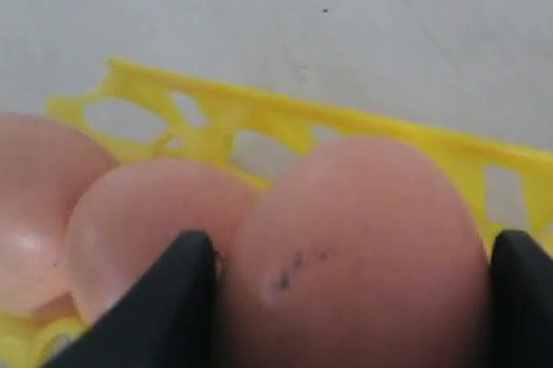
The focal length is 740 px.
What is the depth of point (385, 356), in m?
0.093
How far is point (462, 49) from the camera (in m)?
0.228
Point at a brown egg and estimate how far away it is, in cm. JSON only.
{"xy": [352, 323], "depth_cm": 9.4}
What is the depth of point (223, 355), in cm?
10.2
